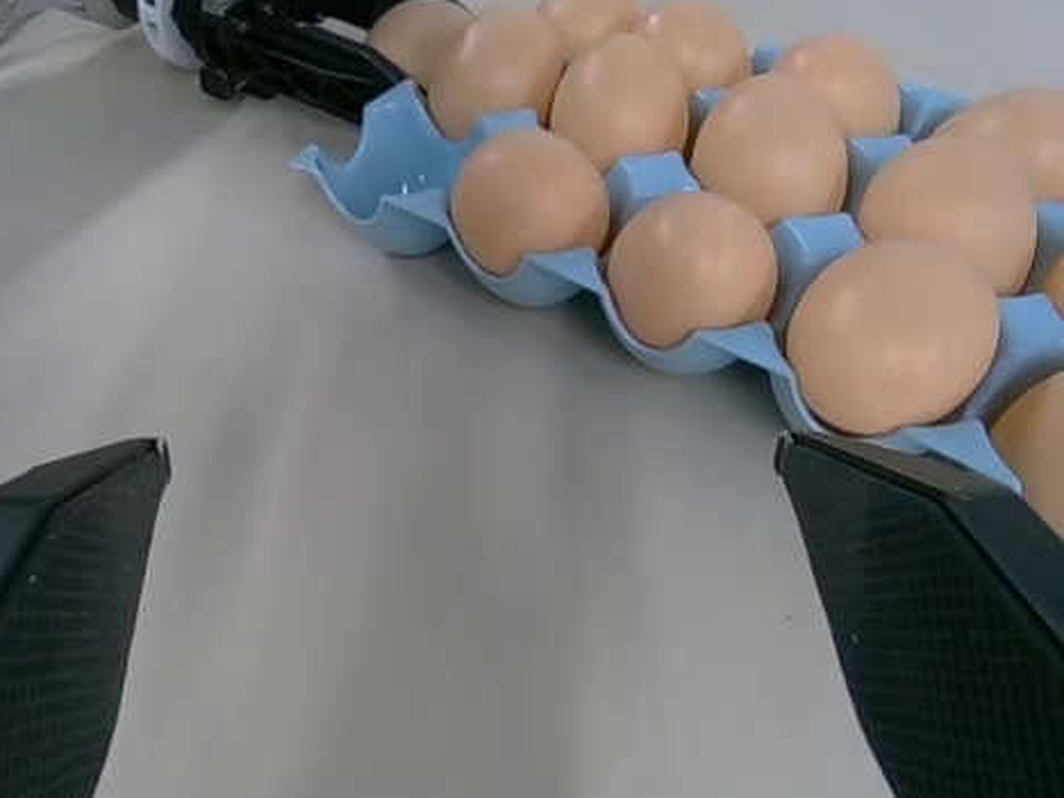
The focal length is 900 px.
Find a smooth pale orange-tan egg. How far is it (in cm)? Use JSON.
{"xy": [896, 323], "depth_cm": 18.3}
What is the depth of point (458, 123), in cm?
27.4
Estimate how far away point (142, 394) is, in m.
0.236
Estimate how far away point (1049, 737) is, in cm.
6.1
